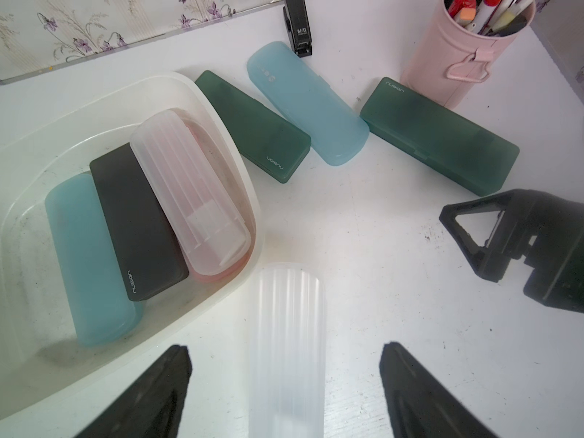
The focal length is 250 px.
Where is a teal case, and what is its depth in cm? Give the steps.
Pixel: (474, 157)
Edge pixels: (367, 101), (507, 175)
Apparent span = sqrt((507 - 367)**2 + (175 - 101)**2) = 158 px
Actual span ~ 19.4 cm
Depth = focal length * actual span / apparent span = 250 * 19.4 / 158 = 30.7 cm
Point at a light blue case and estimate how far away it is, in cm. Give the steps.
Pixel: (296, 90)
Edge pixels: (288, 120), (326, 83)
Apparent span = sqrt((326 - 288)**2 + (120 - 83)**2) = 53 px
Actual span ~ 7.7 cm
Depth = focal length * actual span / apparent span = 250 * 7.7 / 53 = 36.3 cm
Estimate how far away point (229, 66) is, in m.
0.397
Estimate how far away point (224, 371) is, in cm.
29.0
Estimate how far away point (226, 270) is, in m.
0.277
